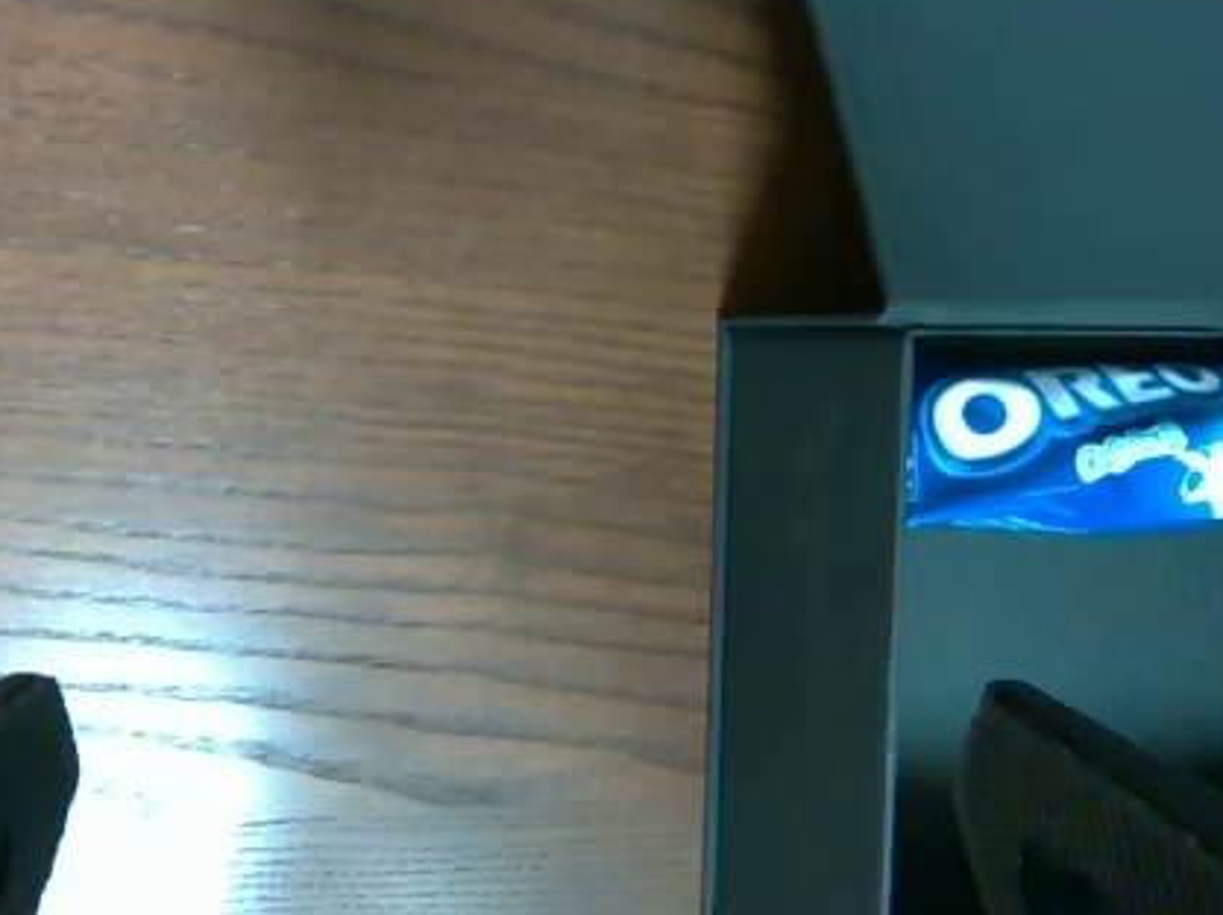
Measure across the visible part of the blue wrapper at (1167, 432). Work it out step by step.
Actual size ≈ 4.2 cm
Edge pixels: (1166, 364), (1170, 526)
Apparent size = √((1170 - 1166)² + (526 - 364)²) = 162 px
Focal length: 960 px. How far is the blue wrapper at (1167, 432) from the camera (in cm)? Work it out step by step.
Depth = focal length × actual size / apparent size = 960 × 4.2 / 162 = 24.9 cm
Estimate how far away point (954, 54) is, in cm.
20.9
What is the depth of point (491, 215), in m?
0.247
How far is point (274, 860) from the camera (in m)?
0.250
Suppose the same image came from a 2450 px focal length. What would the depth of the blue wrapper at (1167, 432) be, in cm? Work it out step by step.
Depth = focal length × actual size / apparent size = 2450 × 4.2 / 162 = 63.5 cm
